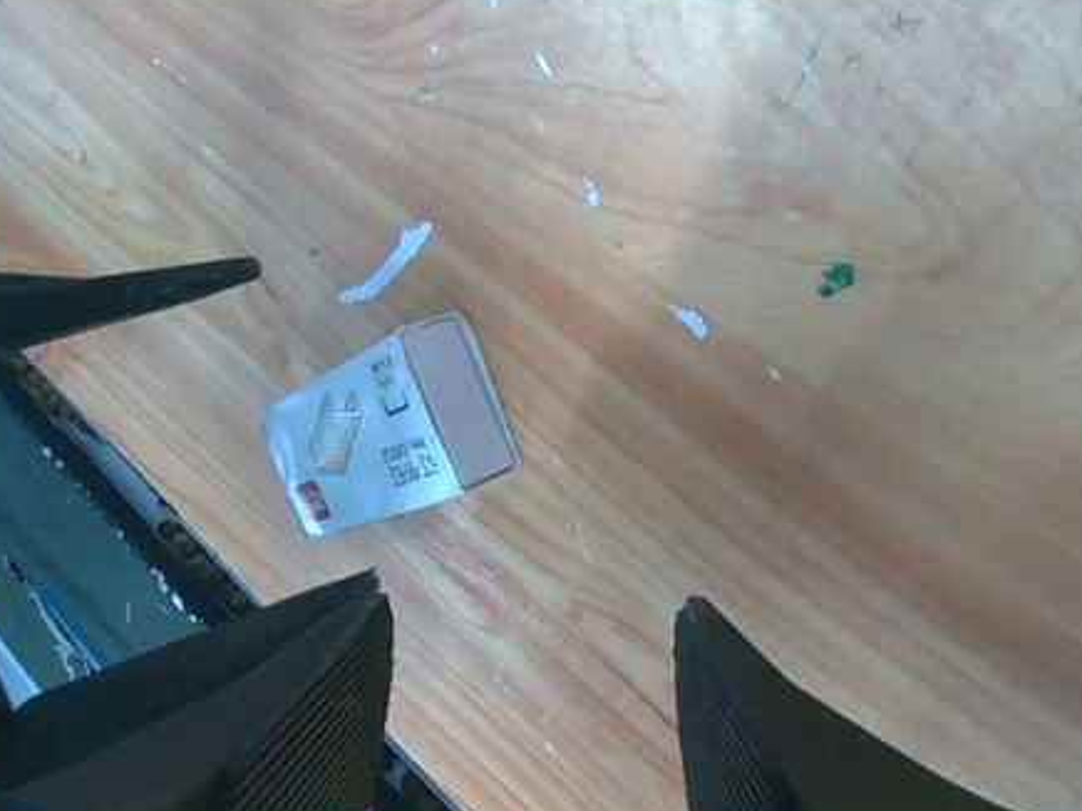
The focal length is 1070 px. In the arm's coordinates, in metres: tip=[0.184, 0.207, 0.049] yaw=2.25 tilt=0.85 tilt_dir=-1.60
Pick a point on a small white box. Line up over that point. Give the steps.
Small white box: at (388, 435)
Spot straight below the gripper: (686, 536)
Error right in the picture ≈ -0.054 m
Error up in the picture ≈ 0.010 m
Picture right, in the arm's axes = (cos(yaw), sin(yaw)) = (cos(2.25), sin(2.25)) = (-0.628, 0.778)
Picture up, in the arm's axes = (-sin(yaw), cos(yaw)) = (-0.778, -0.628)
Move = error right × picture right + error up × picture up = -0.054 × (-0.628, 0.778) + 0.010 × (-0.778, -0.628) = (0.026, -0.048) m
Goal = tip + move = (0.184, 0.207) + (0.026, -0.048) = (0.210, 0.159) m
Length of the move = √(0.026² + (-0.048)²) = 0.055 m
Lined up before the move (within 0.02 m)? 0.055 ≥ 0.02, so no
